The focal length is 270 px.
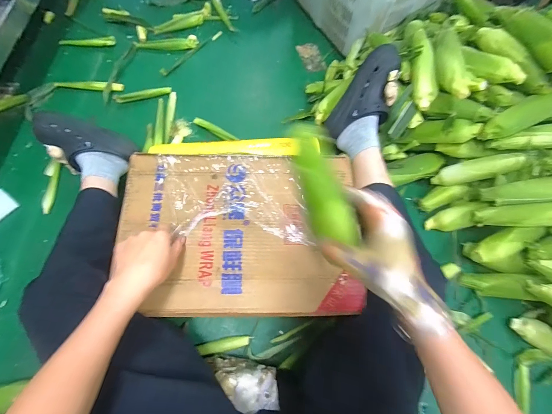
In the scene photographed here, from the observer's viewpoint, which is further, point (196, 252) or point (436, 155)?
point (436, 155)

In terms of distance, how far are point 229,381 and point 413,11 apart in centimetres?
109.6

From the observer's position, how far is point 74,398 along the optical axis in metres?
0.285

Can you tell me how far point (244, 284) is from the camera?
1.497 ft

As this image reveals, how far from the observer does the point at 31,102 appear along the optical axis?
2.589 ft

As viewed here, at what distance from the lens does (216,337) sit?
601mm

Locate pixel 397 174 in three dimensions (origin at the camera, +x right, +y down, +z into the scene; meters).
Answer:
(0.330, -0.086, 0.740)

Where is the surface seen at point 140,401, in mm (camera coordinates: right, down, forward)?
(-191, 273, 375)

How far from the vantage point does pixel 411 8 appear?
821 millimetres

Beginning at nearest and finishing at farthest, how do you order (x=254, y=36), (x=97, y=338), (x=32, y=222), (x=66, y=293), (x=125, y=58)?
(x=97, y=338), (x=66, y=293), (x=32, y=222), (x=125, y=58), (x=254, y=36)

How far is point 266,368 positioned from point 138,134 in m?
0.684

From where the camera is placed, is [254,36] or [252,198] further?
[254,36]

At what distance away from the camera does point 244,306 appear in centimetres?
45.0

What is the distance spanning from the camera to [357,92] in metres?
0.656

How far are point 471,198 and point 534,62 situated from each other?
0.321m

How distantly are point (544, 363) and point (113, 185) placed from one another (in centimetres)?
106.0

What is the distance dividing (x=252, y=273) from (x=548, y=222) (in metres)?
0.644

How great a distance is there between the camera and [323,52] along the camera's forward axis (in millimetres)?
922

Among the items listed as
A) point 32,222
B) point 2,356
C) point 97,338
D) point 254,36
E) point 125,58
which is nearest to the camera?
point 97,338

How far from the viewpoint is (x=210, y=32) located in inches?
36.29

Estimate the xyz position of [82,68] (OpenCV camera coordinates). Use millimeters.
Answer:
(-631, -451, 881)

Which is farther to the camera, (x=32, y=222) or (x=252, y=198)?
(x=32, y=222)

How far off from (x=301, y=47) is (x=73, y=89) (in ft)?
2.388
